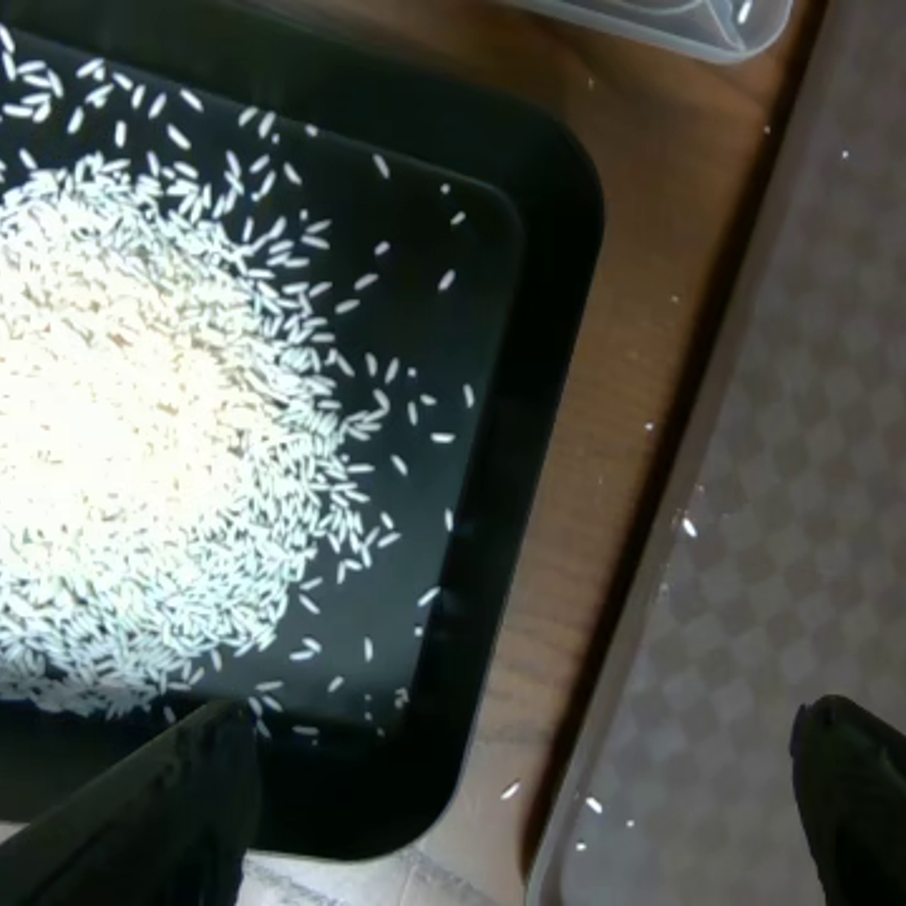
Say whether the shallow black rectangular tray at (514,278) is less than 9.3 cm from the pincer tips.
no
